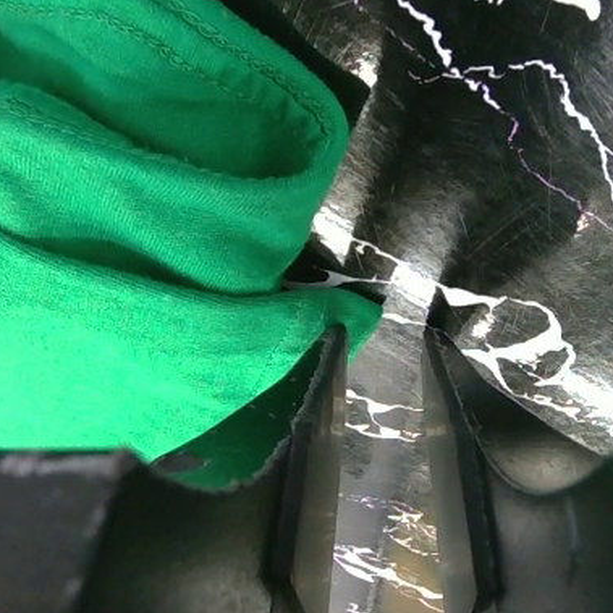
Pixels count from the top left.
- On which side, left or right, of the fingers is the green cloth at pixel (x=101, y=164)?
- left
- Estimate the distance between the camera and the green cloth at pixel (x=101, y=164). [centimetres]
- 10 centimetres
